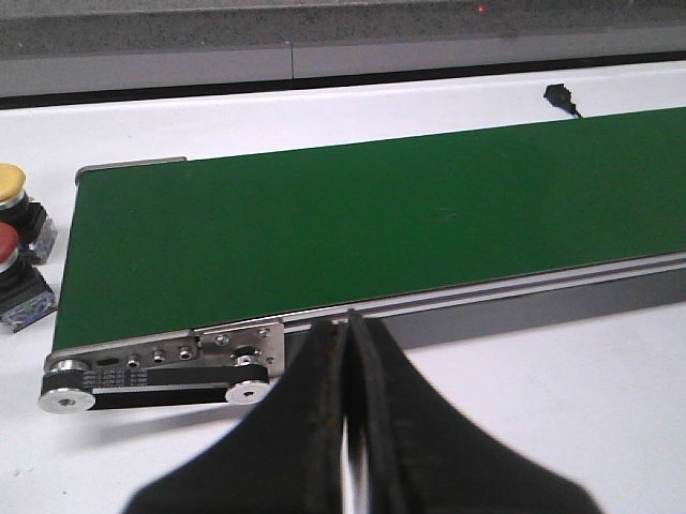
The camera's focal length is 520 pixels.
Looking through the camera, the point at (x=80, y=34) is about 49.6 centimetres away.
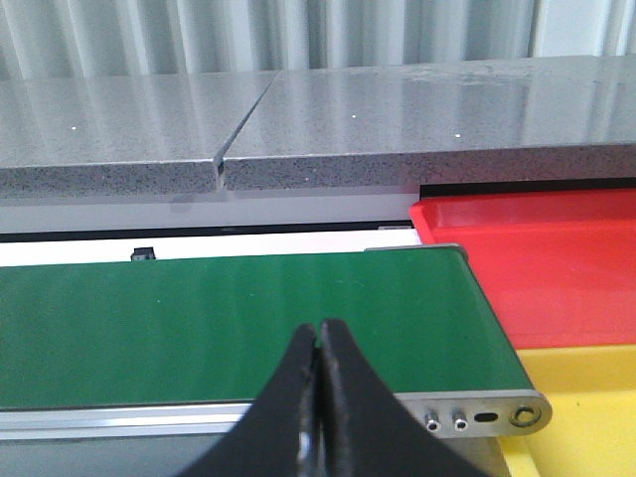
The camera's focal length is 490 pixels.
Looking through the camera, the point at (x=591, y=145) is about 50.8 centimetres away.
